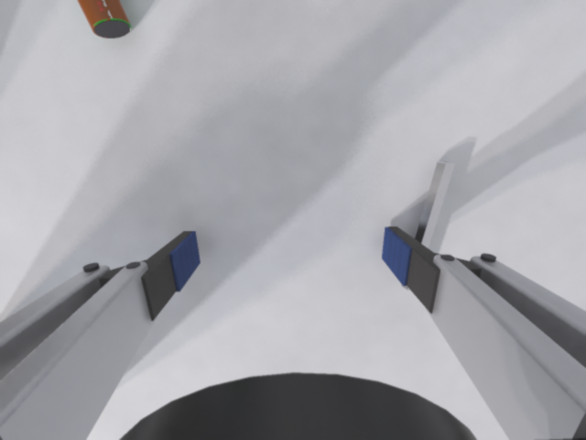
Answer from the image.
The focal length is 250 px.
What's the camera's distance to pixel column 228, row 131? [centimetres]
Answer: It's about 12 centimetres away.
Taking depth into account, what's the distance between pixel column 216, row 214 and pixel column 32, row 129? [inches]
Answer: I get 4 inches.
